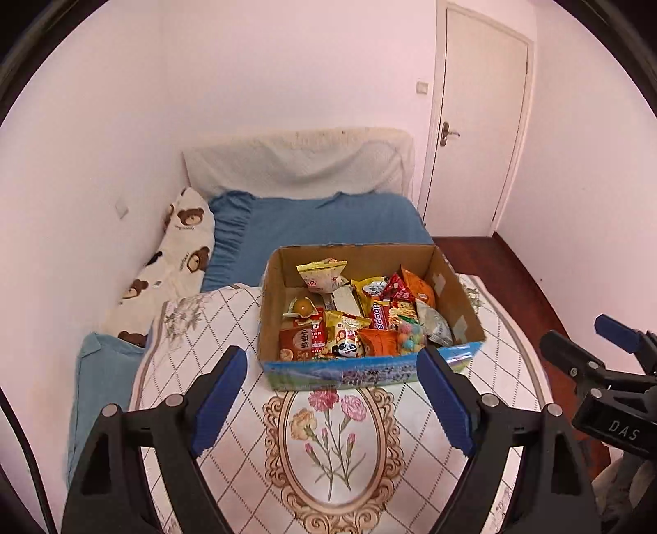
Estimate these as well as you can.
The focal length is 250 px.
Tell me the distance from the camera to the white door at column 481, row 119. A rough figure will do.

Roughly 1.36 metres from the viewpoint.

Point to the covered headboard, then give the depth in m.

column 300, row 160, 1.49 metres

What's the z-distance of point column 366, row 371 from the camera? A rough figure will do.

0.33 metres, roughly.

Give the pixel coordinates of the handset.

This photo doesn't show any handset.

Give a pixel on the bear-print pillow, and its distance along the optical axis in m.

column 181, row 255, 1.12 metres

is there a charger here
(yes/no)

No

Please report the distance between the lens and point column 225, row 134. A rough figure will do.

Somewhere near 1.36 metres.

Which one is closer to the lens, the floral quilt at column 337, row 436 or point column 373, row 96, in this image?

the floral quilt at column 337, row 436

